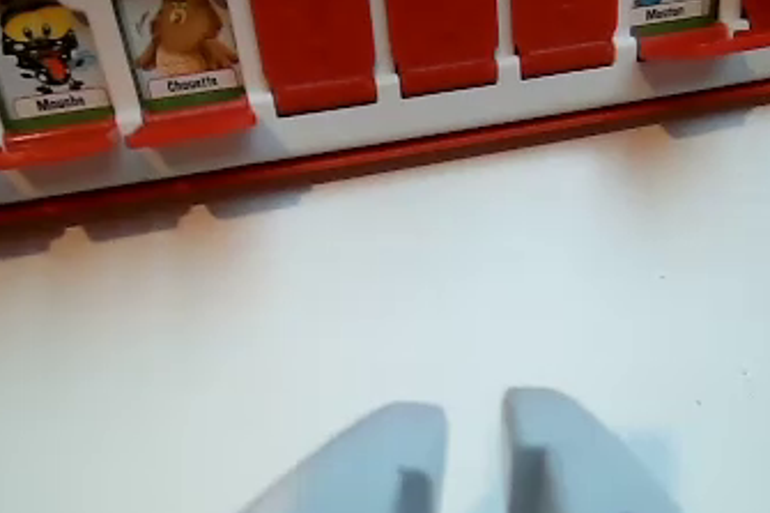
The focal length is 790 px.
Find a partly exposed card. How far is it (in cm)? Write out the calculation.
Pixel: (173, 19)
Opposite edges: (130, 50), (231, 25)
Size in pixels = sqrt((231 - 130)**2 + (50 - 25)**2) = 104 px
Real size ~ 2.4 cm
Distance = focal length * real size / size in pixels = 790 * 2.4 / 104 = 18.2 cm
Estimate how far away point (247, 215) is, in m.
0.210
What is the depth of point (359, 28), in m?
0.192
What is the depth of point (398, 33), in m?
0.194
